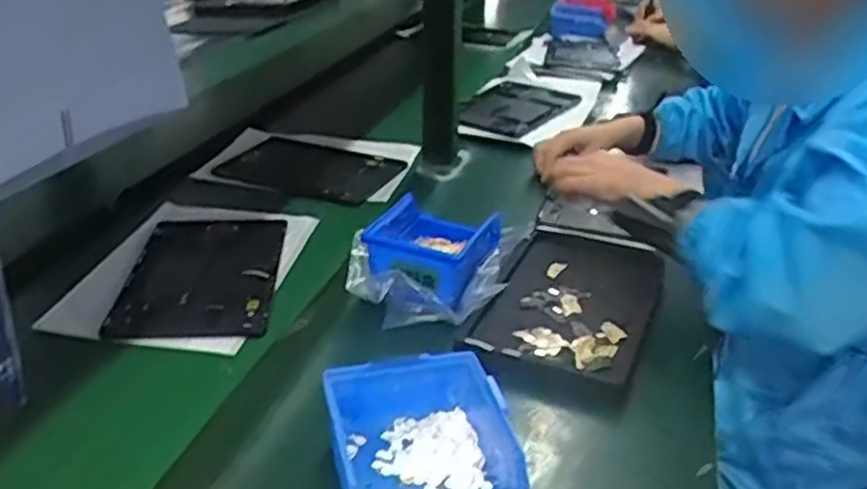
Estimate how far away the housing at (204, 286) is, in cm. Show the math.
Opposite edges: (102, 323), (268, 320)
Real size ≈ 17.8 cm
Apparent size = √((268 − 102)² + (323 − 320)²) = 166 px
Focal length ≈ 760 px
Distance from the camera = focal length × real size ÷ apparent size = 760 × 17.8 ÷ 166 = 81.5 cm
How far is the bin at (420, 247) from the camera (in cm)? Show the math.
Opposite edges: (367, 226), (475, 273)
Real size ≈ 12.2 cm
Apparent size = √((475 − 367)² + (273 − 226)²) = 118 px
Distance from the camera = focal length × real size ÷ apparent size = 760 × 12.2 ÷ 118 = 78.6 cm
